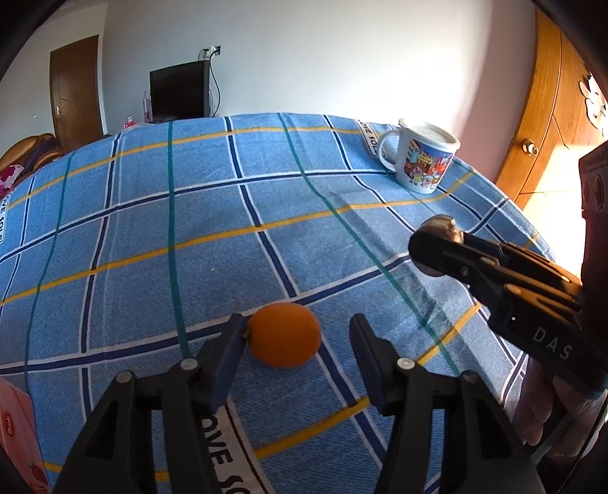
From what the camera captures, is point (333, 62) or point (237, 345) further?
point (333, 62)

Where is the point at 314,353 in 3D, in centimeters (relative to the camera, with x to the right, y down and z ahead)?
(0.9, 5.0, 11.7)

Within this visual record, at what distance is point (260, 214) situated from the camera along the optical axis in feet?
0.699

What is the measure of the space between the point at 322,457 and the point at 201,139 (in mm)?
323

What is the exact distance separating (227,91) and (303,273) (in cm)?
154.5

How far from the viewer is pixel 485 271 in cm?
7.9

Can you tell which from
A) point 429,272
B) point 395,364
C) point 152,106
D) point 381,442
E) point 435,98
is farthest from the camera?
point 152,106

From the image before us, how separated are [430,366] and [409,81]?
1.074 metres

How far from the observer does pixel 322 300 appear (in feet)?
0.517

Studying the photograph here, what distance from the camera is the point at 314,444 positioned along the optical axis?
0.093 m

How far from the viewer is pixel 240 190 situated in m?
0.237

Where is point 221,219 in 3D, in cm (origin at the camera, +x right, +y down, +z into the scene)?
(-6.9, -3.7, 20.2)

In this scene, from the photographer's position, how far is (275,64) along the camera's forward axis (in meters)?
0.916

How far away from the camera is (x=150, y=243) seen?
170 mm

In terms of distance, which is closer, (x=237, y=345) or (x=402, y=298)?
(x=237, y=345)

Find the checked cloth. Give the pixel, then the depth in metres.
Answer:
(189,236), 0.182 metres

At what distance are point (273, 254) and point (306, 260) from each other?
1.05 inches

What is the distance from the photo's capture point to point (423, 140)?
0.245 meters
